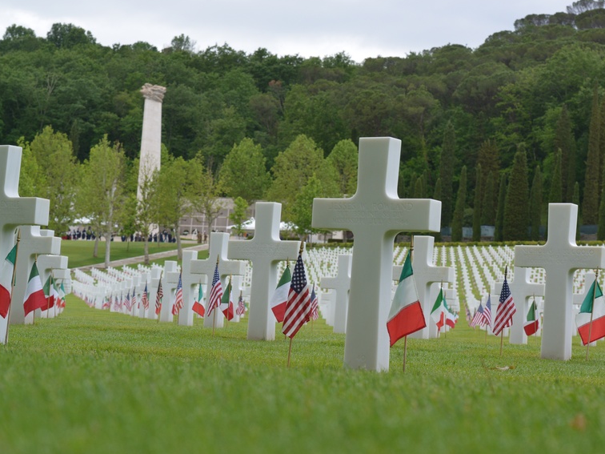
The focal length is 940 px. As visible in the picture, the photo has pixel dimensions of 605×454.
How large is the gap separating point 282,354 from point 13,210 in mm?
4269

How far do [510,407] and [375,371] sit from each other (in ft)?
11.6

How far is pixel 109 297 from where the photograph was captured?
35.7 meters

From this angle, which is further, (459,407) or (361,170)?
(361,170)

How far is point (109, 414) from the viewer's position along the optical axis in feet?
16.8

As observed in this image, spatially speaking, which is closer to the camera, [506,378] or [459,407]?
[459,407]

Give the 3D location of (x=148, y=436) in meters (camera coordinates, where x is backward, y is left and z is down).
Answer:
(-4.57, 0.74, 1.01)

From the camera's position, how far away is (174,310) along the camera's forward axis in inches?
923

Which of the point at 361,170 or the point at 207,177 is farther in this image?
the point at 207,177

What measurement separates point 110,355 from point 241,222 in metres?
66.2

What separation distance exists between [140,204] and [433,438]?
2625 inches

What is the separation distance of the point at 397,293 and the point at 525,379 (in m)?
1.75

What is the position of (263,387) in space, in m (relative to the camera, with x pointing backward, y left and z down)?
(-6.63, 0.27, 1.12)

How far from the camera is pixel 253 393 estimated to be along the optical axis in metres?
6.22

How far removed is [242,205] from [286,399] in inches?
2696

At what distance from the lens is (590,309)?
654 inches

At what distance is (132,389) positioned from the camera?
20.3 feet

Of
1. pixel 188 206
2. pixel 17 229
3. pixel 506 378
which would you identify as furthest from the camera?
pixel 188 206

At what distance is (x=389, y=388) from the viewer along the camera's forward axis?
710 cm

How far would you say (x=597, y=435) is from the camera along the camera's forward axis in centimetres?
518

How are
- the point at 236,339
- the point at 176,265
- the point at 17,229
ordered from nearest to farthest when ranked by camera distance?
the point at 17,229 → the point at 236,339 → the point at 176,265

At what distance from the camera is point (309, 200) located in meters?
71.4

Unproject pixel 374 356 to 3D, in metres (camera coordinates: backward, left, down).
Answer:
(-10.91, -0.84, 1.50)
